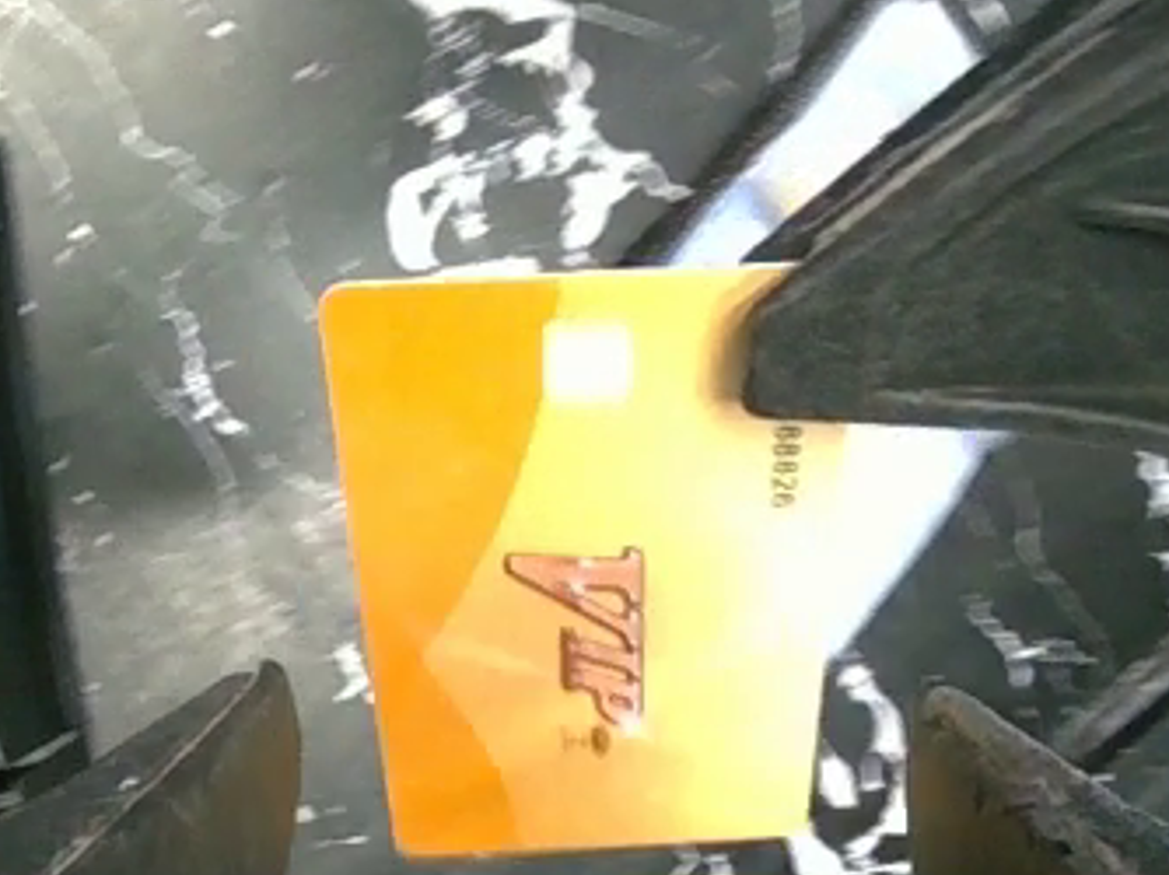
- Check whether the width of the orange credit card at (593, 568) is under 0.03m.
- no
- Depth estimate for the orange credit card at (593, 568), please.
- 16.8cm
